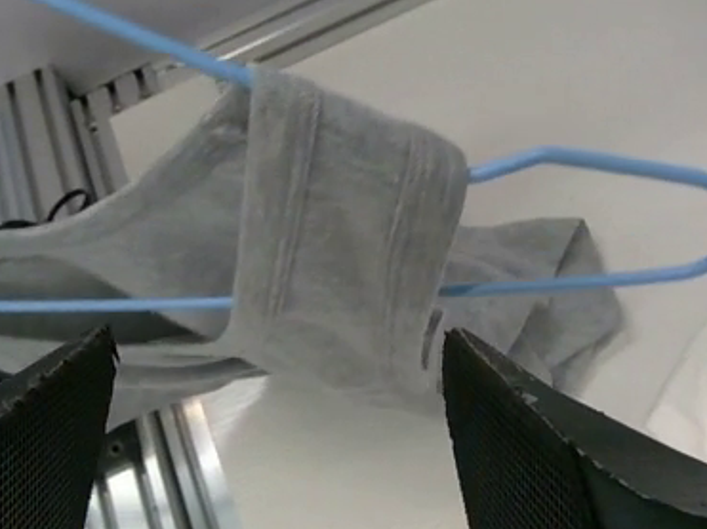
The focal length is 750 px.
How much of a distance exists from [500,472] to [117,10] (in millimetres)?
647

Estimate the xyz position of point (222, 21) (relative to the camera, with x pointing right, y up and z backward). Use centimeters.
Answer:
(-12.7, 23.4, -70.4)

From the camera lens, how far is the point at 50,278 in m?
0.252

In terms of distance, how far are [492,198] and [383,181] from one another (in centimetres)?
39.6

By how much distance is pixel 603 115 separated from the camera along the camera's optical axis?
0.570 metres

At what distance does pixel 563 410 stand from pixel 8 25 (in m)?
0.669

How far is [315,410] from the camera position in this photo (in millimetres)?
512

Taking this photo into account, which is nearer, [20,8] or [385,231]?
[385,231]

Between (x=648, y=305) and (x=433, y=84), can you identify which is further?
(x=433, y=84)

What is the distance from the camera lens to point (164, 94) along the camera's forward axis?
0.661m

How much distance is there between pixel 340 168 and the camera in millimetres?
170

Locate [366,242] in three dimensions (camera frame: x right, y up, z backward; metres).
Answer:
(0.003, 0.006, -0.187)

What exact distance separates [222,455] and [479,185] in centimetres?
26.9

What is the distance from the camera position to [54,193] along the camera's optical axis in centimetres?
62.8

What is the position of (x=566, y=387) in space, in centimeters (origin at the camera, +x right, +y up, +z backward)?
(13.5, -7.8, -48.9)

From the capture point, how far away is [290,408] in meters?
0.515

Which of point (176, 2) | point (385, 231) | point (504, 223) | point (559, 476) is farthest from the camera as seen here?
point (176, 2)

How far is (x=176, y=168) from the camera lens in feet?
0.621

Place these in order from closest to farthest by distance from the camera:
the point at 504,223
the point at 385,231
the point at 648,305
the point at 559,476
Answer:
the point at 559,476, the point at 385,231, the point at 648,305, the point at 504,223

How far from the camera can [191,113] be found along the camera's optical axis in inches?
25.39

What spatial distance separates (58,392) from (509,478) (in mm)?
67

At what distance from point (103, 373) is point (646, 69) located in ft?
1.791

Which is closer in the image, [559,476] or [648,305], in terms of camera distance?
[559,476]
